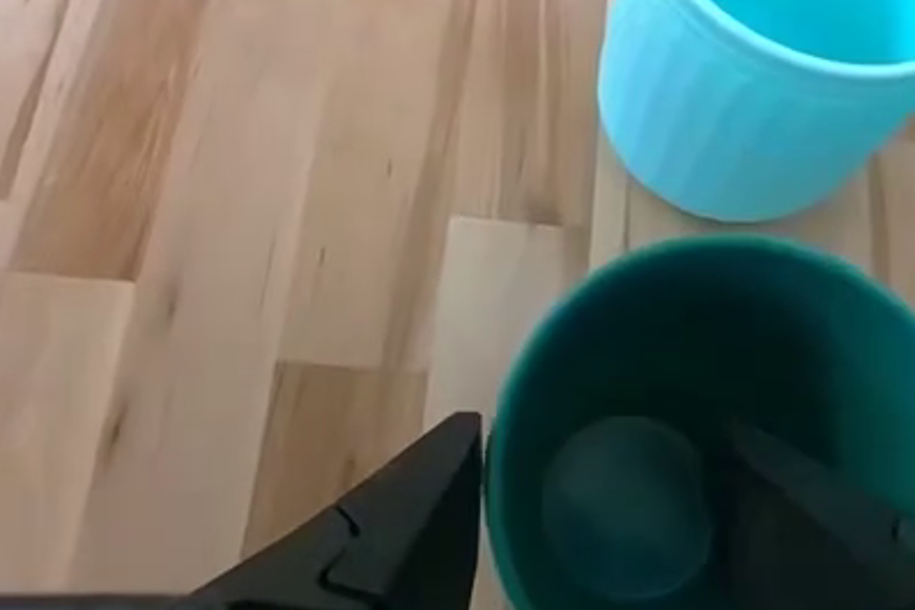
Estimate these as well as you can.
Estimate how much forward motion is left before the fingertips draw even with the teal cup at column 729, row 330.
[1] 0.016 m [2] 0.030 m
[2] 0.030 m
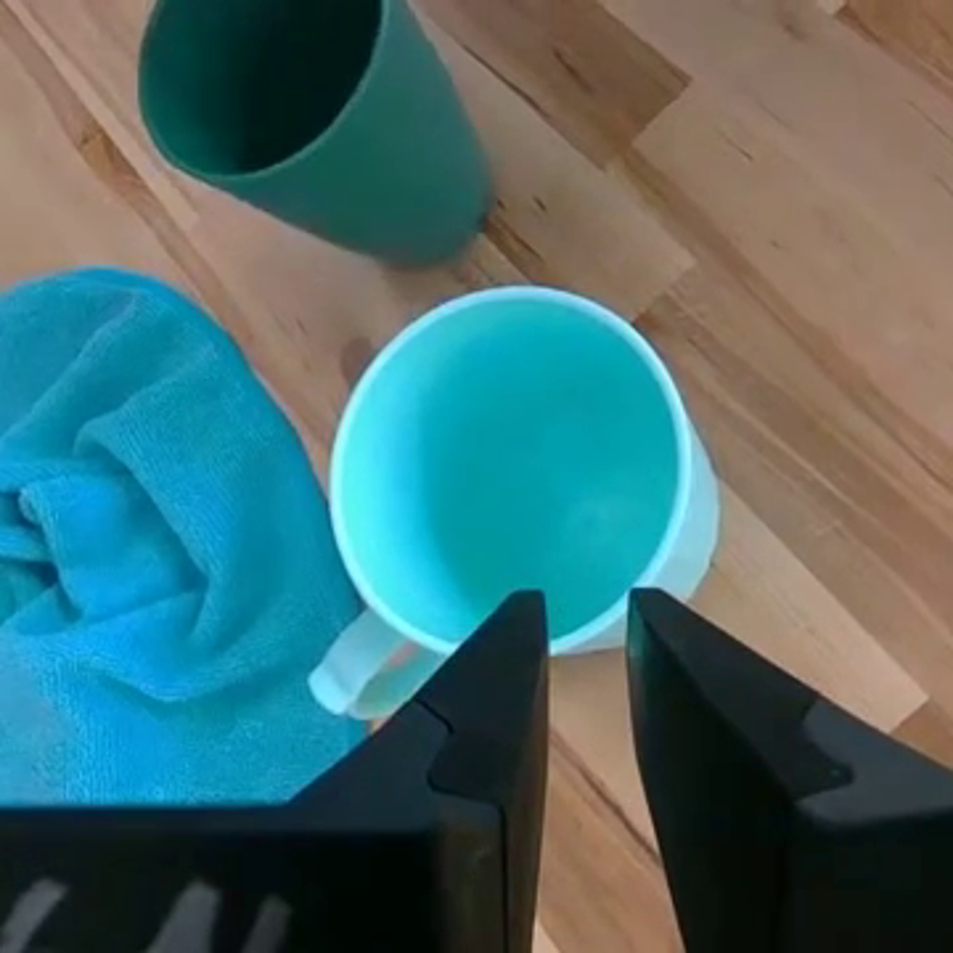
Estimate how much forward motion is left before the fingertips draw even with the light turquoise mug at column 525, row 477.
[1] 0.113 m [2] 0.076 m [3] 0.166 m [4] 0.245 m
[3] 0.166 m
